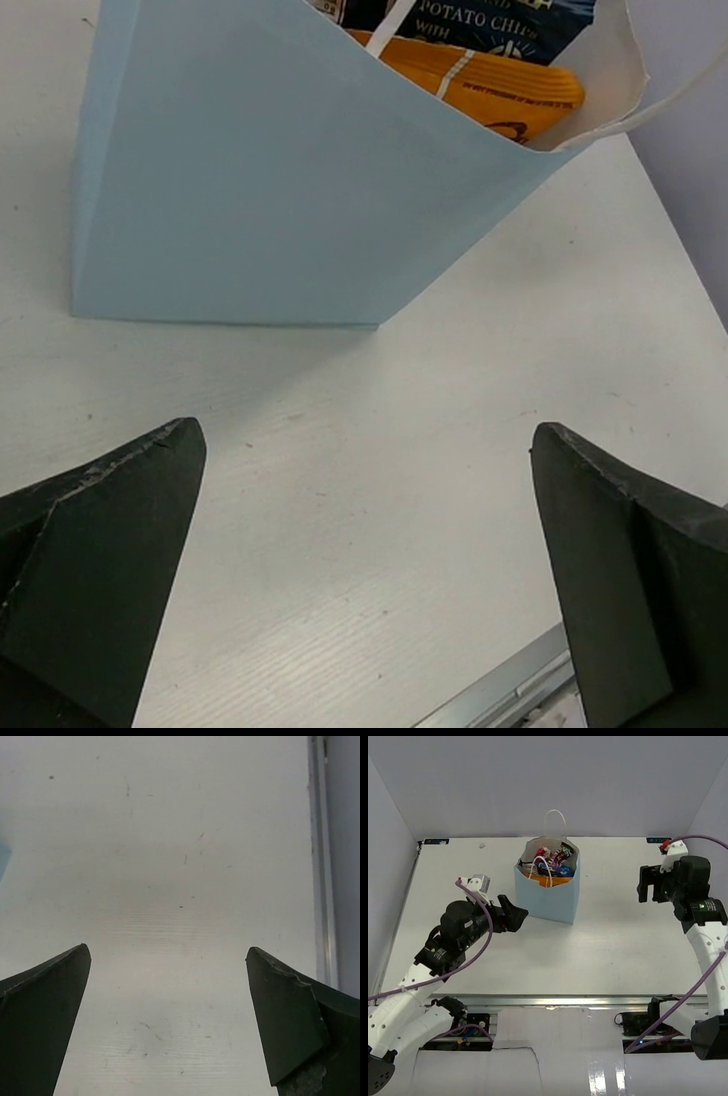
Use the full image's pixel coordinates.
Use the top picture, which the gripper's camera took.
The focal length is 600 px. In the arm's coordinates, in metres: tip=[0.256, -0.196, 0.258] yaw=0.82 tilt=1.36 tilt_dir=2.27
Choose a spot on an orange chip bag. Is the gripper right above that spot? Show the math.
Orange chip bag: pixel (497, 89)
Spot straight below the gripper: (168, 553)
Gap right in the image ≈ 0.052 m
Gap up in the image ≈ 0.148 m
Image right, in the arm's axes = (cos(yaw), sin(yaw)) = (cos(0.82), sin(0.82)) = (0.682, 0.731)
Image up, in the arm's axes = (-sin(yaw), cos(yaw)) = (-0.731, 0.682)
Move = gap right × image right + gap up × image up = 0.052 × (0.682, 0.731) + 0.148 × (-0.731, 0.682) = (-0.073, 0.139) m
Target = tip + move = (0.256, -0.196) + (-0.073, 0.139) = (0.183, -0.057) m
Distance to move = √((-0.073)² + 0.139²) = 0.157 m
Lined up (within 0.02 m)? 0.157 ≥ 0.02, so no
